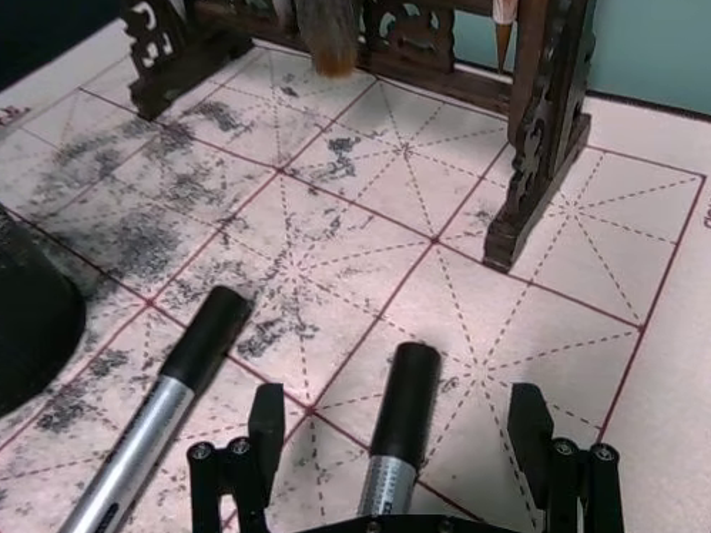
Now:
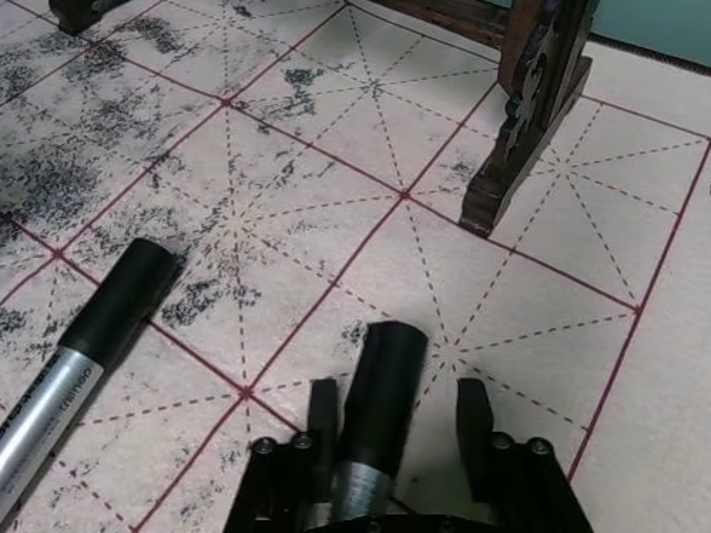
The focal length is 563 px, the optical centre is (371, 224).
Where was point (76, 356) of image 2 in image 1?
[173, 383]
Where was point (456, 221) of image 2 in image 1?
[480, 260]
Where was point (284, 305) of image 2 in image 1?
[337, 337]
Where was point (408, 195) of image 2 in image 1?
[438, 241]
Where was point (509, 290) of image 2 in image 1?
[528, 315]
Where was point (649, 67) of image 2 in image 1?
[645, 117]
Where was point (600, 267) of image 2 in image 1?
[607, 293]
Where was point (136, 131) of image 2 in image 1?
[206, 199]
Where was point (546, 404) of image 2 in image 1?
[564, 408]
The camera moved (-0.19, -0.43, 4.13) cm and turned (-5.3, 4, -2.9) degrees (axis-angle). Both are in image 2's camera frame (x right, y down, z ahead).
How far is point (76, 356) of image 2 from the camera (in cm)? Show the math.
Same point in image 1: (173, 383)
Lens distortion: small
Without the rotation = (173, 383) rotated by (5.3, -4, 2.9) degrees = (126, 320)
Parallax in x = 126 - 76 = 50 px
Pixels from centre = 126 - 371 = -245 px
Depth = (focal length * move right - pixels from centre * move ahead) / parallax = (563 * (-0.19) - (-245) * 4.13) / 50 = (-106.97 - (-1011.85)) / 50 = 904.88 / 50 = 18.1 cm
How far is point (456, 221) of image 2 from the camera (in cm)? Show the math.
Same point in image 1: (480, 260)
Lens distortion: small
Without the rotation = (480, 260) rotated by (5.3, -4, 2.9) degrees = (439, 212)
Parallax in x = 439 - 456 = -17 px
Pixels from centre = 439 - 371 = 68 px
Depth = (focal length * move right - pixels from centre * move ahead) / parallax = (563 * (-0.19) - 68 * 4.13) / (-17) = (-106.97 - 280.84) / (-17) = -387.81 / (-17) = 22.8 cm
